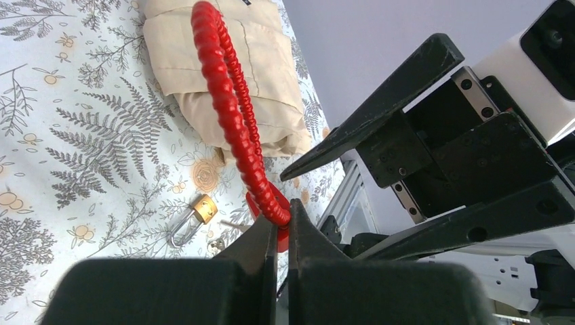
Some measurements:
Tell me if point x=270, y=21 is nearer to the camera than 30 inches. yes
Tell me if point x=458, y=184 is nearer to the camera than 3 inches. no
Tell me if point x=352, y=103 is nearer to the camera than 20 inches. no
Tell me if point x=173, y=112 is nearer to the camera than 30 inches. yes
Tell me if point x=498, y=128 is nearer to the camera than 4 inches. no
Tell me if point x=89, y=176 is nearer to the camera than 6 inches. no
